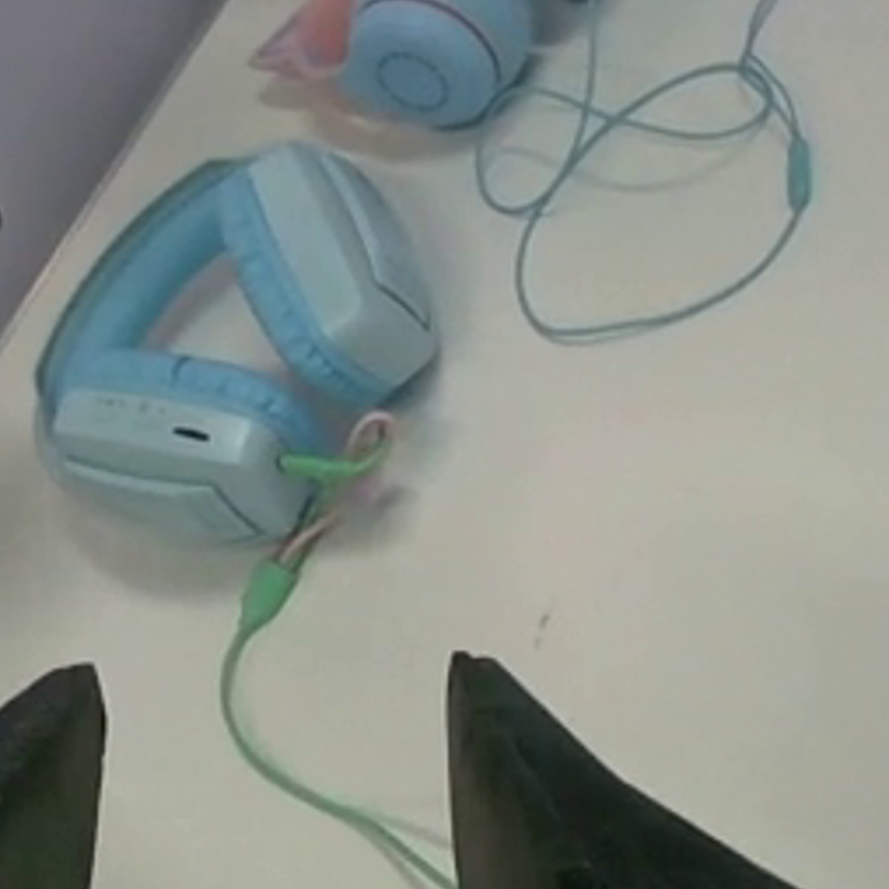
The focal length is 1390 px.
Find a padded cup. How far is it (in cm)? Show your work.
Pixel: (442, 12)
Endpoints: (359, 7), (530, 45)
Span in pixels = sqrt((530 - 359)**2 + (45 - 7)**2) = 175 px
Actual span ~ 7.4 cm
Depth = focal length * actual span / span in pixels = 1390 * 7.4 / 175 = 58.8 cm
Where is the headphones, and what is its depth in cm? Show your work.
Pixel: (201, 449)
Endpoints: (106, 506), (369, 183)
Span in pixels = sqrt((369 - 106)**2 + (506 - 183)**2) = 417 px
Actual span ~ 16.1 cm
Depth = focal length * actual span / span in pixels = 1390 * 16.1 / 417 = 53.7 cm
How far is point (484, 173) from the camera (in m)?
0.602
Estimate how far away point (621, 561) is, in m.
0.463
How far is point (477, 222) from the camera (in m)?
0.590
